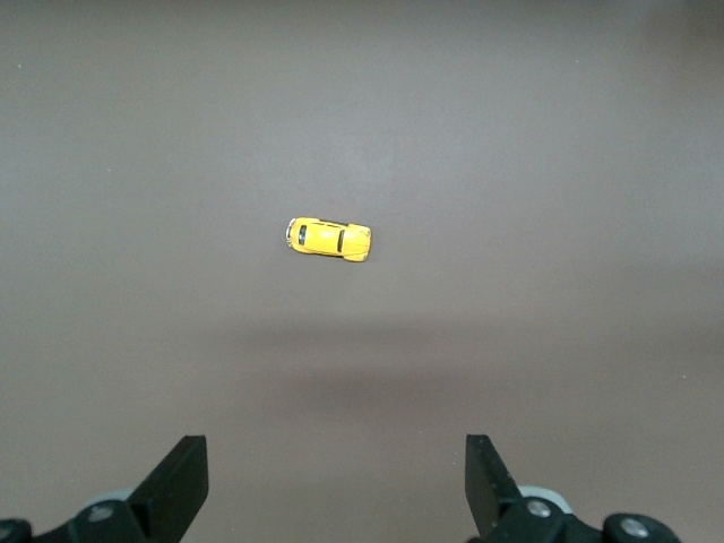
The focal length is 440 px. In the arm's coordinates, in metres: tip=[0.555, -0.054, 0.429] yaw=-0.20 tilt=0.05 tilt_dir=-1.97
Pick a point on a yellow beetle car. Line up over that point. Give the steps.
Yellow beetle car: at (312, 236)
Spot straight below the gripper: (361, 278)
Offset right in the picture ≈ -0.061 m
Offset up in the picture ≈ 0.058 m
Picture right, in the arm's axes = (cos(yaw), sin(yaw)) = (cos(-0.20), sin(-0.20)) = (0.980, -0.199)
Picture up, in the arm's axes = (-sin(yaw), cos(yaw)) = (0.199, 0.980)
Move = offset right × picture right + offset up × picture up = -0.061 × (0.980, -0.199) + 0.058 × (0.199, 0.980) = (-0.048, 0.069) m
Target = tip + move = (0.555, -0.054) + (-0.048, 0.069) = (0.507, 0.015) m
Length of the move = √((-0.048)² + 0.069²) = 0.084 m
Lined up before the move (within 0.02 m)? 0.084 ≥ 0.02, so no
